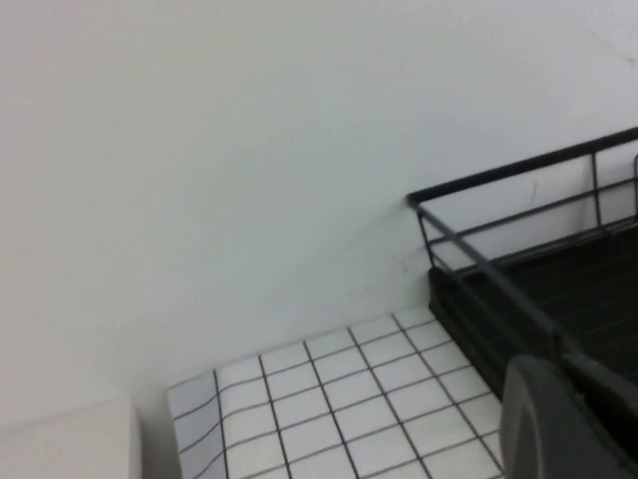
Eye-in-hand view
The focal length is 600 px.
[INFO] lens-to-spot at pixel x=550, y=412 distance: 3.5 in.
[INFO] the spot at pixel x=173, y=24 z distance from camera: 19.6 in.
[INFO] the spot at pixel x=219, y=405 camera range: 24.5 in.
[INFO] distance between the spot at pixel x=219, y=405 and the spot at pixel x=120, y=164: 10.2 in.
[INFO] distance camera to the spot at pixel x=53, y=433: 25.1 in.
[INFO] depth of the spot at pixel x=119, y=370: 25.1 in.
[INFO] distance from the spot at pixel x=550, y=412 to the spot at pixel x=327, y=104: 19.6 in.
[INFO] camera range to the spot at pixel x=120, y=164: 21.3 in.
